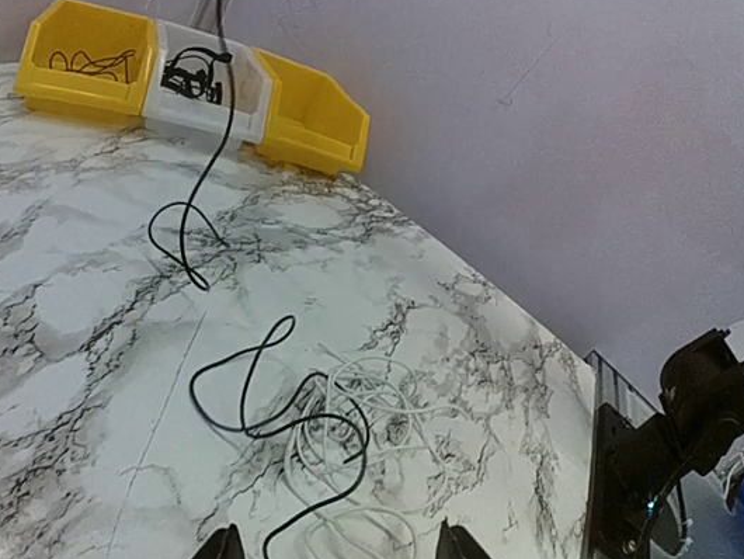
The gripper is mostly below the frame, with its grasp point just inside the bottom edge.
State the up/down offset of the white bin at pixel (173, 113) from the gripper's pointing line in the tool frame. up: 8.3 centimeters
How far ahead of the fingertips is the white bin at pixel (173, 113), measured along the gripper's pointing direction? 36.1 centimeters
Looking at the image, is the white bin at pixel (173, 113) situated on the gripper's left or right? left
